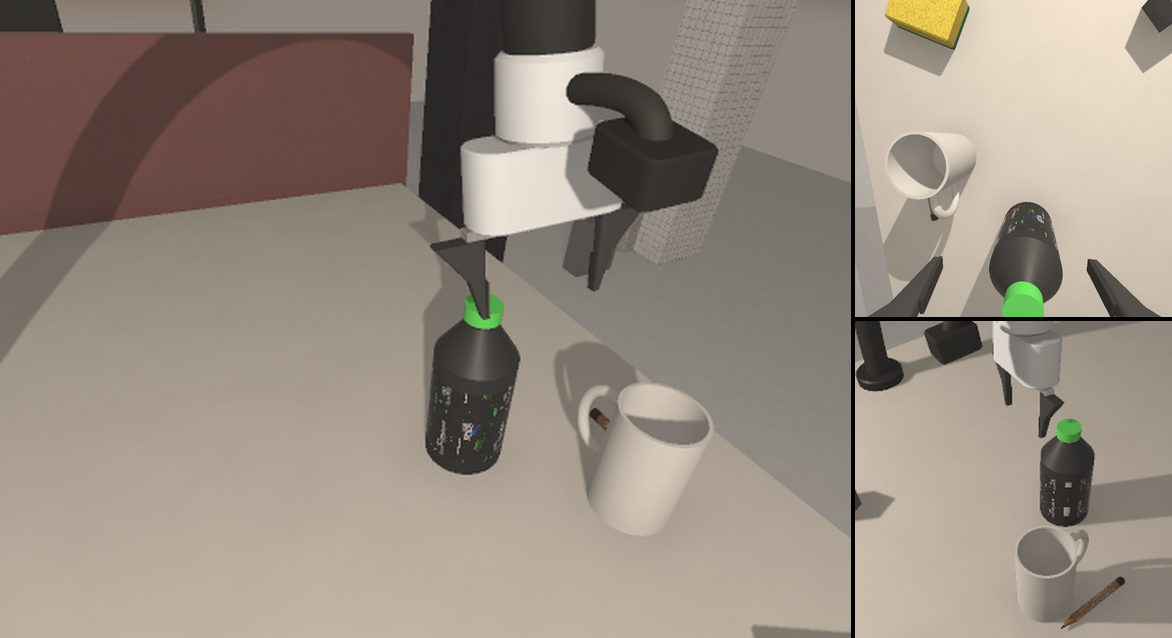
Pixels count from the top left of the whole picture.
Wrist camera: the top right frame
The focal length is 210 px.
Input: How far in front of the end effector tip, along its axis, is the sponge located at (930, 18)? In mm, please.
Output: roughly 199 mm
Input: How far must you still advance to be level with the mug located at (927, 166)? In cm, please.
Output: roughly 18.4 cm
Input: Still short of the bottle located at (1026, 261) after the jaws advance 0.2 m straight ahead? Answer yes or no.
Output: no
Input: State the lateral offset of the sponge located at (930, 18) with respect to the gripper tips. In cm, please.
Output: left: 10.1 cm
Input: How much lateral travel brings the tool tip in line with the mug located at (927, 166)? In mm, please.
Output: left: 114 mm
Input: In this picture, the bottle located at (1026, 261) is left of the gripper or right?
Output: right
